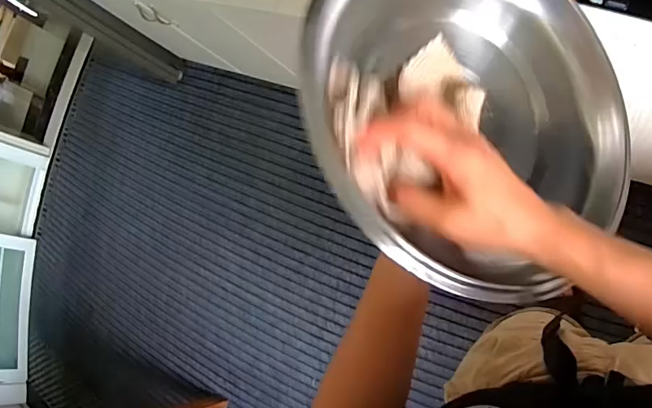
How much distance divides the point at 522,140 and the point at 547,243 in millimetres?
183

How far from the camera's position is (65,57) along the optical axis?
233.2 centimetres

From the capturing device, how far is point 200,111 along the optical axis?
1.865 meters

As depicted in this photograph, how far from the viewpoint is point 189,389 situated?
180.3cm

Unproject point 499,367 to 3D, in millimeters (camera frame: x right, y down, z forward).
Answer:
(173, 177, 489)

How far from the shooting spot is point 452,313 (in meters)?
1.432

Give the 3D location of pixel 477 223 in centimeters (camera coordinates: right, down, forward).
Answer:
(9.5, 1.3, 30.7)

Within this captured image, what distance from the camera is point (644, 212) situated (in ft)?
4.070

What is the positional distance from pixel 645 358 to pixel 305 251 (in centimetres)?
131.5

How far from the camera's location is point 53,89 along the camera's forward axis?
2.396m

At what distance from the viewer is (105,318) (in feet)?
6.466

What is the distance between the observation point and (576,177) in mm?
414

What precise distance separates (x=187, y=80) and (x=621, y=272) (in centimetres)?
188.7

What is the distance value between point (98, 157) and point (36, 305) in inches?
33.53

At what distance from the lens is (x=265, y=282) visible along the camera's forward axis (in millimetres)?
1717

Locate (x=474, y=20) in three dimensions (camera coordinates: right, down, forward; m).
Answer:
(0.121, -0.157, 0.393)
